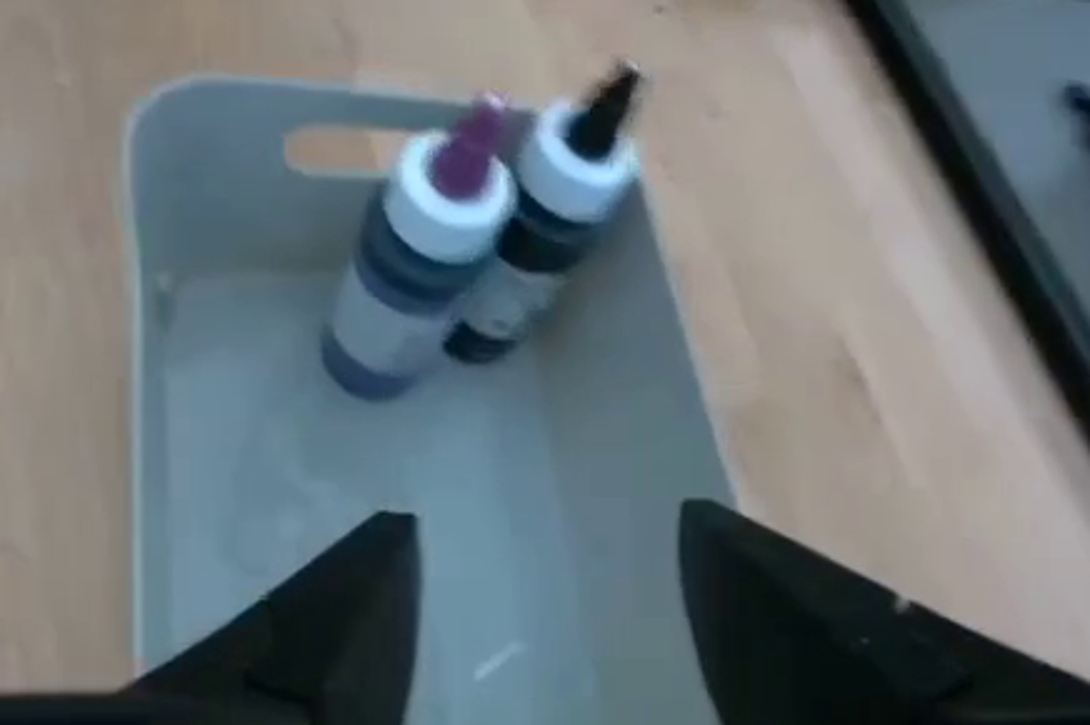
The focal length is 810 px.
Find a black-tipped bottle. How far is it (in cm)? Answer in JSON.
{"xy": [578, 151], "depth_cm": 19.4}
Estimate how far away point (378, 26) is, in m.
0.334
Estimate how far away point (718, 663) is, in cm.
9.3
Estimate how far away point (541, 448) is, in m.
0.273
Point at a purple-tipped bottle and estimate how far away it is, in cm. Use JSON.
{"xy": [446, 203], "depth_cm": 18.6}
